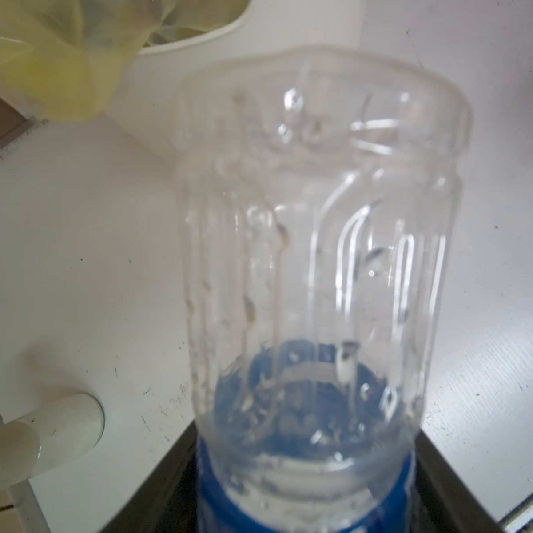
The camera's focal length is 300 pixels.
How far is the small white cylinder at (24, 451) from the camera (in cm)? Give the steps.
Real size ~ 5.1 cm
Edges: (12, 421), (35, 475)
Apparent size = sqrt((35 - 12)**2 + (475 - 421)**2) = 59 px
Depth = focal length * real size / apparent size = 300 * 5.1 / 59 = 25.9 cm
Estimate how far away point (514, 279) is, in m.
0.339
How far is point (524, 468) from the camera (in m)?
0.311
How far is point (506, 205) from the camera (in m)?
0.351
